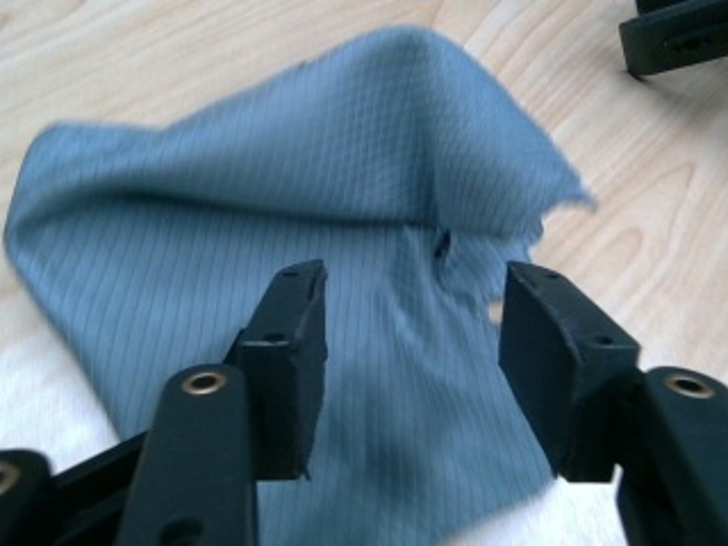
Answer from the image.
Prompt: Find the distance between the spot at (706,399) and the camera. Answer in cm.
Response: 6.4

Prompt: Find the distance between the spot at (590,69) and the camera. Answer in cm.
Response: 22.0

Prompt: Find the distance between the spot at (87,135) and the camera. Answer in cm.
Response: 15.5

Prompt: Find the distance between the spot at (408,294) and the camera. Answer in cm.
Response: 14.5

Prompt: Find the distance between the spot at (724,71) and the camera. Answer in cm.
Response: 23.4

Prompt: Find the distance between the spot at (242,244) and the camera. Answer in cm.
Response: 14.4

